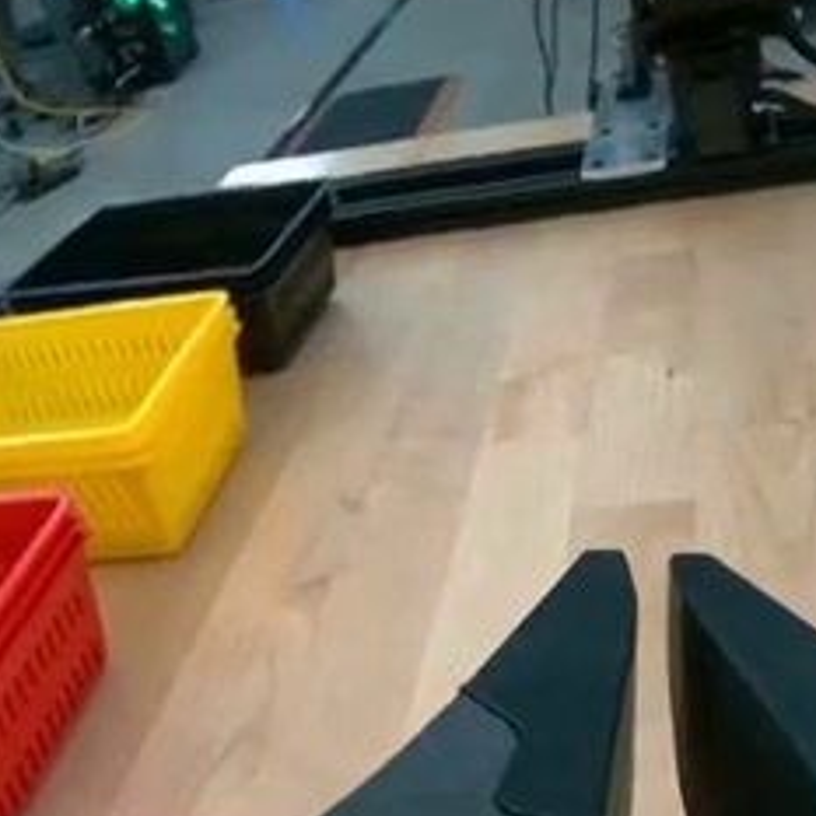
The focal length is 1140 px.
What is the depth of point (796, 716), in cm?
7.2
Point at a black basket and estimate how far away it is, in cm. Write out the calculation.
Location: (148, 250)
Edge pixels: (19, 276), (334, 276)
Size in pixels = 334 - 19 = 315 px
True size ≈ 16.9 cm
Depth = focal length · true size / size in pixels = 1140 · 16.9 / 315 = 61.2 cm
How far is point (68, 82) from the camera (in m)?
4.211
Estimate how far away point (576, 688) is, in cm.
7.7
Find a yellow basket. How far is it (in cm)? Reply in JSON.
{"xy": [85, 397], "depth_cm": 54.5}
